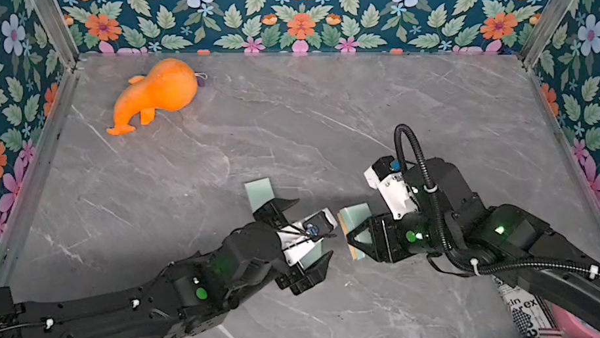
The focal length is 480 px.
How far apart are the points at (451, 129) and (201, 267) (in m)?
0.685
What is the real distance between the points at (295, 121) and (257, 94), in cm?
12.0
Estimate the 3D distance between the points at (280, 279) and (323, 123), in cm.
44.4
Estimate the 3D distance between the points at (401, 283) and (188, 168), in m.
0.482
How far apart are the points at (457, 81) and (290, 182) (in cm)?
49.9
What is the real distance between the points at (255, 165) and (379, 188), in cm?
36.8
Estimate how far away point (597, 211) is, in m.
1.012
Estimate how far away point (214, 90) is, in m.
1.162
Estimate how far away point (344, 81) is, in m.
1.188
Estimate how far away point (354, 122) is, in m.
1.096
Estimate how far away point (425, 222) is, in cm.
65.7
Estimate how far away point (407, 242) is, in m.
0.674
